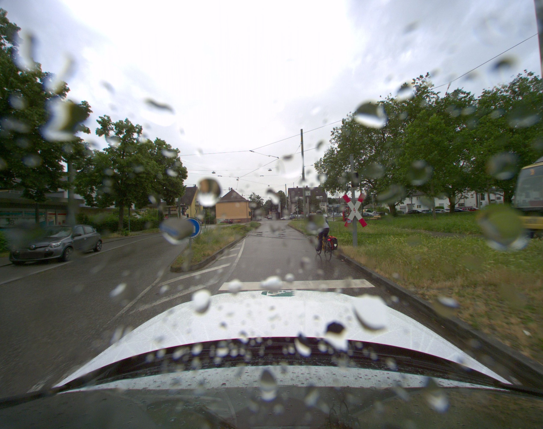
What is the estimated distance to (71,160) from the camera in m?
14.0

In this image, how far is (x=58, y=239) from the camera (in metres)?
8.50

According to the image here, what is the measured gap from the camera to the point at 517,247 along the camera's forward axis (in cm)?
520

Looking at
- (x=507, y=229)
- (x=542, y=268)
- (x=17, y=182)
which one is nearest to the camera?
(x=542, y=268)

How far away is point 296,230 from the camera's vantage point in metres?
20.3

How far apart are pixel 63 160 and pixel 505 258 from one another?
2160cm

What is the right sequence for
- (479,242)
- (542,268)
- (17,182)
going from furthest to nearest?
1. (17,182)
2. (479,242)
3. (542,268)

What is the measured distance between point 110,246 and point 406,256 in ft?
52.9

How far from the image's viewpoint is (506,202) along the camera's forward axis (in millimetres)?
7820

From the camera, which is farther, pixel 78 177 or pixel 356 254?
pixel 78 177

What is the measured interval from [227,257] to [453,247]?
642 cm

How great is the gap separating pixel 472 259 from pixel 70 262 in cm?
1375

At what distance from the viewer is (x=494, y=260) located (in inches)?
182

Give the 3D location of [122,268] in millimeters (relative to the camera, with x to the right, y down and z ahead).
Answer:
(-5044, 1784, 6695)

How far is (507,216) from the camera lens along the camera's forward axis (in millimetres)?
7682

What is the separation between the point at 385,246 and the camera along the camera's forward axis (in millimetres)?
5464

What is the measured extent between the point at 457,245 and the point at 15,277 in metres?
13.5

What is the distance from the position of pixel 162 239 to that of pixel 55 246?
5.96 metres

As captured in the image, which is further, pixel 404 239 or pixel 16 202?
pixel 16 202

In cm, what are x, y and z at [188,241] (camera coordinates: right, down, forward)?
(-397, 127, 932)

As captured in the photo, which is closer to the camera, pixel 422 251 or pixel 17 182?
pixel 422 251

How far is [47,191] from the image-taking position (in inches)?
542

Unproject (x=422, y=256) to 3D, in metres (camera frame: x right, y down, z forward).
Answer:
(3.34, 0.97, 4.61)
